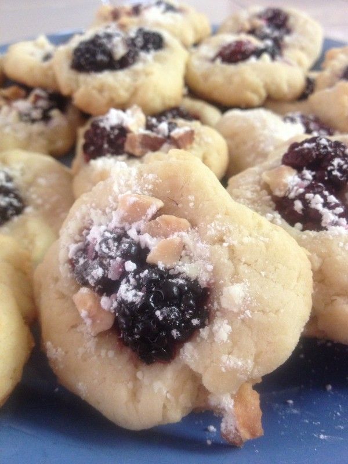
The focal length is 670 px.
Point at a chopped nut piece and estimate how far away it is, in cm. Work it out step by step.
Location: (243, 417)
Endpoints: (236, 445), (250, 384)
Size in pixels = sqrt((250 - 236)^2 + (445 - 384)^2) = 63 px
True size: about 1.2 cm
Distance from the camera = focal length * true size / size in pixels = 670 * 1.2 / 63 = 12.8 cm
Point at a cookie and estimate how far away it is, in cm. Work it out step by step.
Location: (195, 308)
Endpoints: (74, 206), (260, 414)
Size in pixels = sqrt((260 - 74)^2 + (414 - 206)^2) = 279 px
True size: about 5.5 cm
Distance from the camera = focal length * true size / size in pixels = 670 * 5.5 / 279 = 13.2 cm
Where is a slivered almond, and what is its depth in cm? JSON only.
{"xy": [165, 226], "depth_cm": 13.4}
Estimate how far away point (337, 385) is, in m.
0.144
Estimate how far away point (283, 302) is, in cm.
12.8
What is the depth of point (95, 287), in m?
0.136
